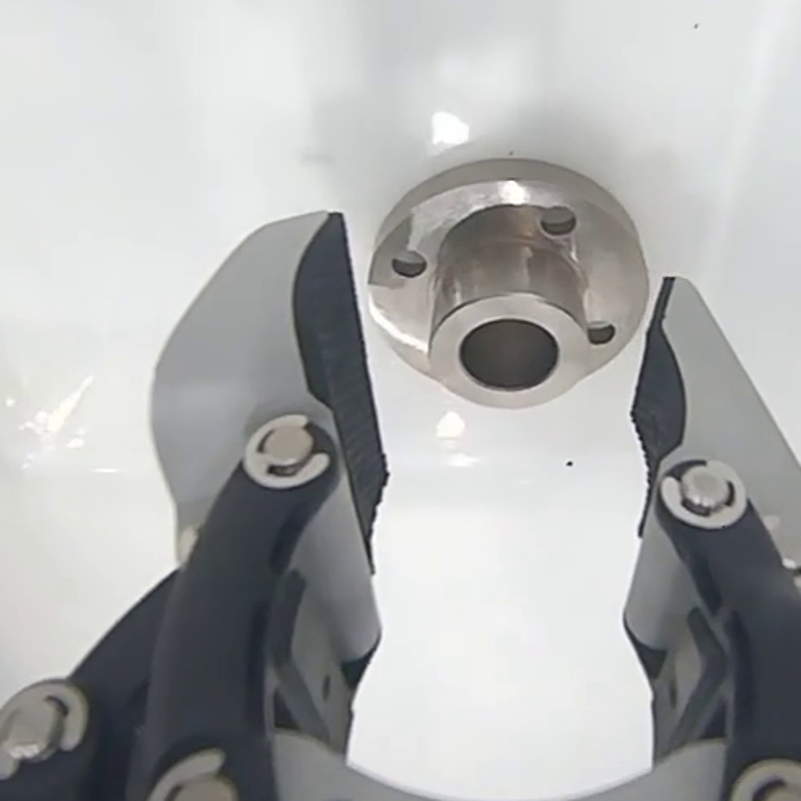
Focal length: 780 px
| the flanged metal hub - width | 4.8 cm |
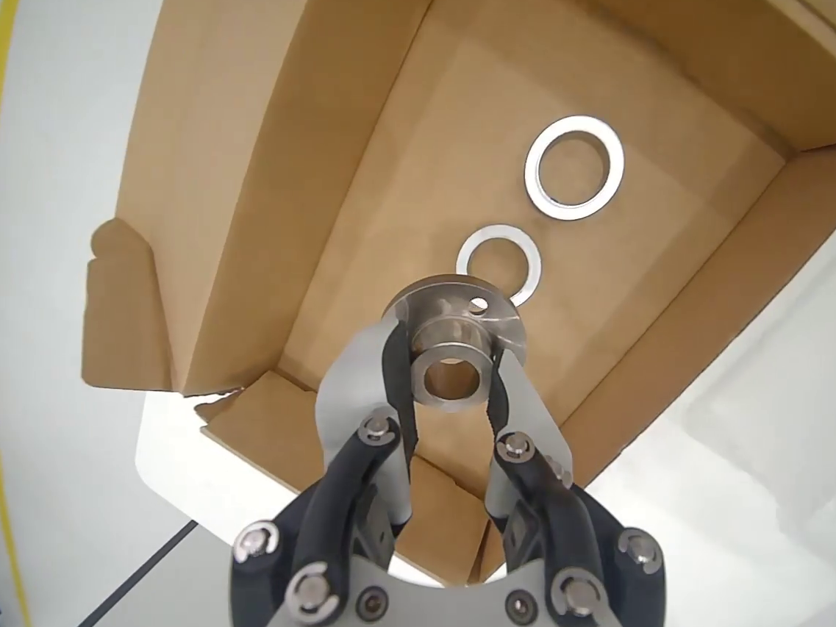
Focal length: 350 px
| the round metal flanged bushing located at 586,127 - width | 5.0 cm |
